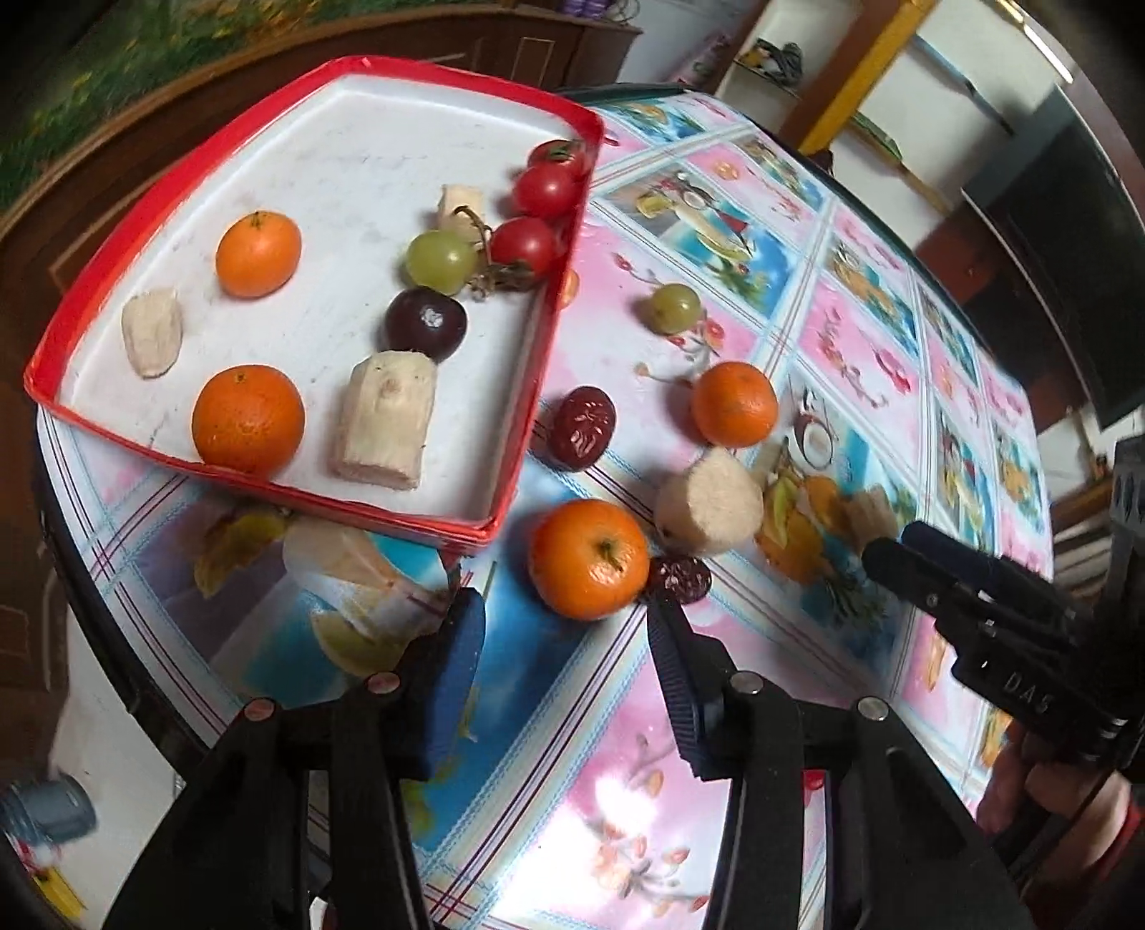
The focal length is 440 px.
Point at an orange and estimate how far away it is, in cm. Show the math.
Pixel: (589, 559)
Edges: (536, 589), (640, 527)
Apparent span = sqrt((640 - 536)^2 + (589 - 527)^2) = 121 px
Real span ≈ 3.3 cm
Distance from the camera = focal length * real span / apparent span = 440 * 3.3 / 121 = 12.0 cm
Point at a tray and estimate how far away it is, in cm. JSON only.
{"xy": [502, 501], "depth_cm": 10.9}
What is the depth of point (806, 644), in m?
0.15
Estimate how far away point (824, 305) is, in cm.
25.7
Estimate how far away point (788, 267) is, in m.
0.26
